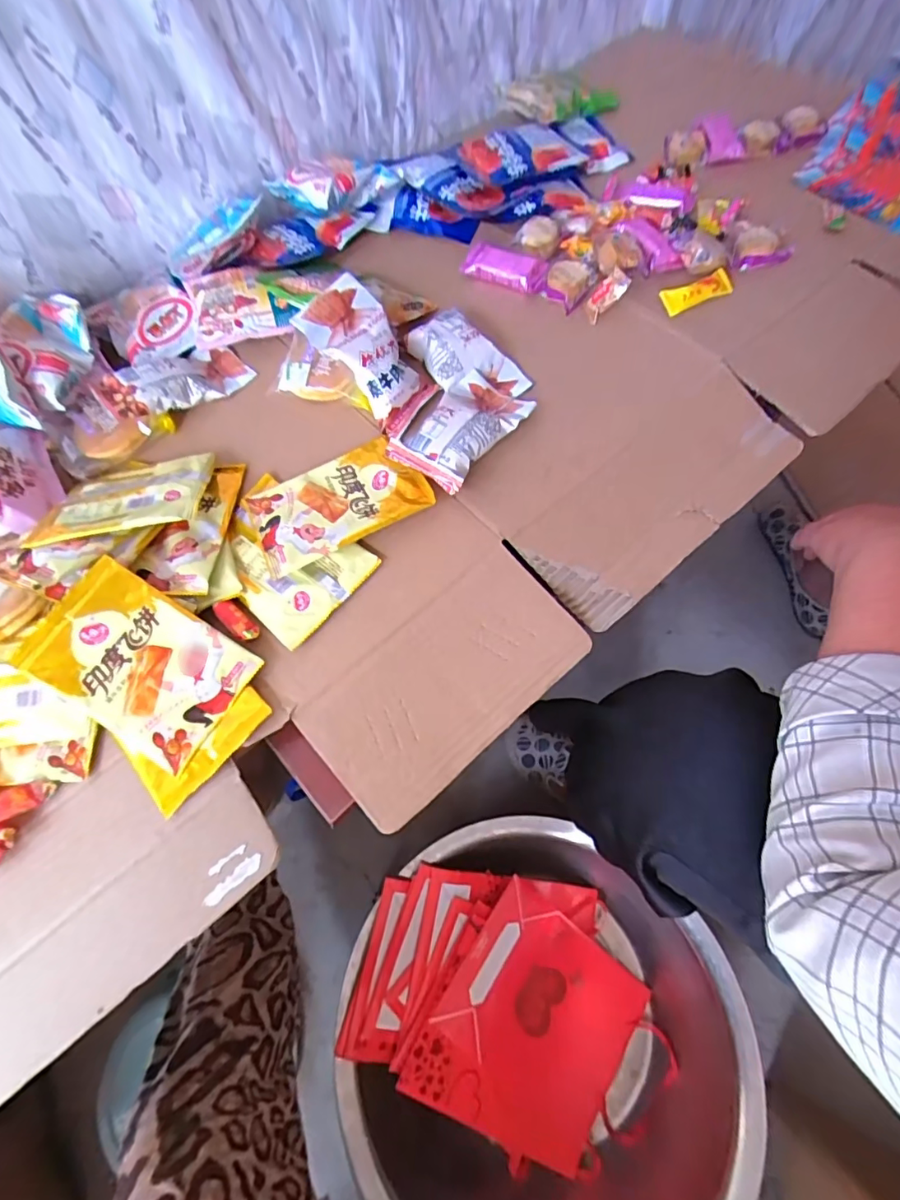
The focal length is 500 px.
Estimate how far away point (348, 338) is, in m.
0.441
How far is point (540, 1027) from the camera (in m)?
0.607
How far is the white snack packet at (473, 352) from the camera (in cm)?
47.8
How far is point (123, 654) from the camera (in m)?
0.382
